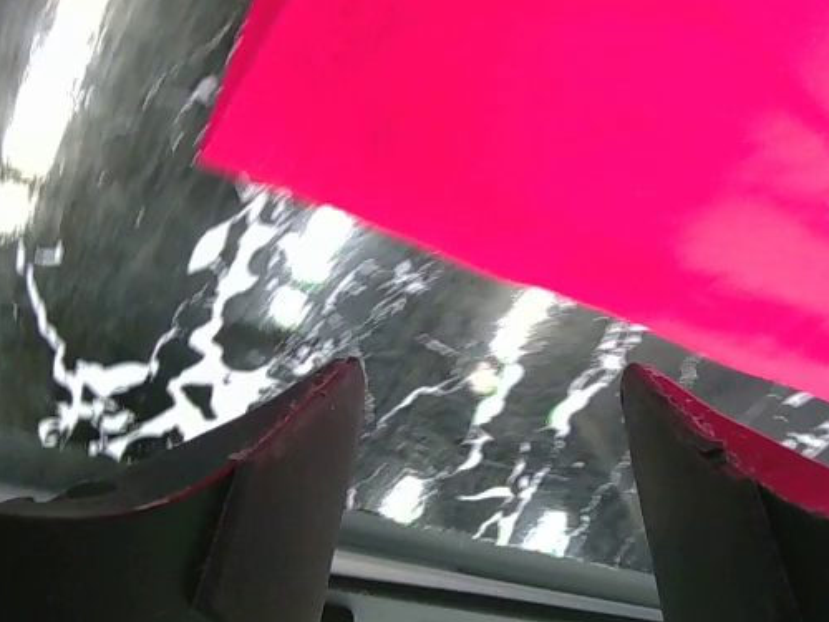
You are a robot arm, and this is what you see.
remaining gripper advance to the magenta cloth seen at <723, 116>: 10.1 centimeters.
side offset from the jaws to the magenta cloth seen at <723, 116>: 7.5 centimeters right.
